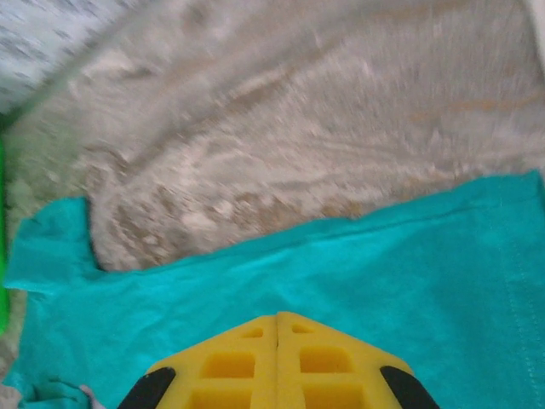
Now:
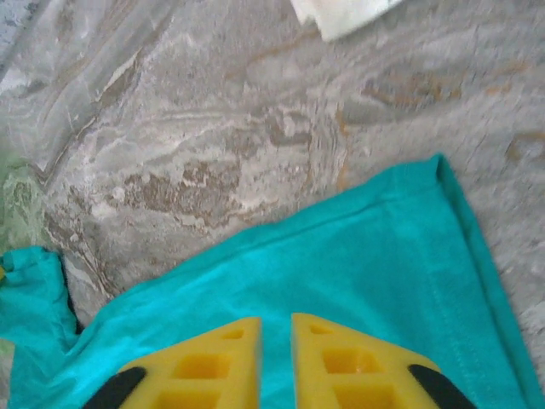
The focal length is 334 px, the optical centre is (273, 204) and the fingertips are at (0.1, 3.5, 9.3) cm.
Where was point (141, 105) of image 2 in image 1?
[280, 122]
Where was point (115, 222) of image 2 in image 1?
[211, 237]
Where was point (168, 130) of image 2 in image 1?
[311, 157]
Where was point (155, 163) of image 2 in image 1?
[284, 187]
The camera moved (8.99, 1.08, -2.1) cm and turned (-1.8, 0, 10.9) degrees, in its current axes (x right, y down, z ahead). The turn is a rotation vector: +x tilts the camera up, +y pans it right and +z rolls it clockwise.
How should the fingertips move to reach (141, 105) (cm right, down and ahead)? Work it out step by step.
Same point in image 1: (280, 122)
Lens distortion: small
Corrected for the turn = (280, 122) rotated by (1.8, 0, -10.9) degrees = (263, 111)
Disparity in x = 263 - 141 = 122 px
Pixels from centre = 263 - 273 = -10 px
Depth = (focal length * move right - pixels from centre * move ahead) / disparity = (334 * 8.99 - (-10) * (-2.1)) / 122 = (3002.66 - 21) / 122 = 2981.66 / 122 = 24.4 cm
Right of the camera = (x - centre x) * depth / focal length = (141 - 273) * 24.4 / 334 = -9.6 cm
Down from the camera = (y - centre y) * depth / focal length = (105 - 204) * 24.4 / 334 = -7.2 cm
Offset = (right, down, depth) - fingertips = (-9.6, -7.2, 24.4) - (0.1, 3.5, 9.3) = (-9.7, -10.7, 15.1) cm
Between the fingers? no
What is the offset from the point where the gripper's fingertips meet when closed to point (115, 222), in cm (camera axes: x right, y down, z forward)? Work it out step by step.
Same point in image 1: (211, 237)
Lens distortion: small
Corrected for the turn = (211, 237) rotated by (1.8, 0, -10.9) degrees = (218, 238)
Disparity in x = 218 - 115 = 103 px
Pixels from centre = 218 - 273 = -55 px
Depth = (focal length * move right - pixels from centre * move ahead) / disparity = (334 * 8.99 - (-55) * (-2.1)) / 103 = (3002.66 - 115.5) / 103 = 2887.16 / 103 = 28.0 cm
Right of the camera ~ -13.4 cm
Down from the camera ~ 1.5 cm
Offset = (right, down, depth) - fingertips = (-13.4, 1.5, 28.0) - (0.1, 3.5, 9.3) = (-13.5, -2.0, 18.7) cm
Between the fingers? no
